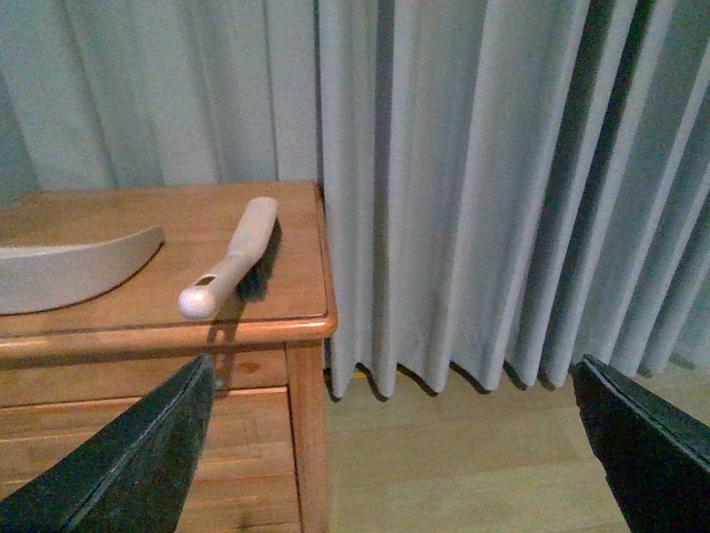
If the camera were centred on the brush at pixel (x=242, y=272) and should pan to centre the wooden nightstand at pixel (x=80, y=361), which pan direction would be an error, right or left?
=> right
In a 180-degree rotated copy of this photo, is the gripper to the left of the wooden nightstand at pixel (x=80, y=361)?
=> yes
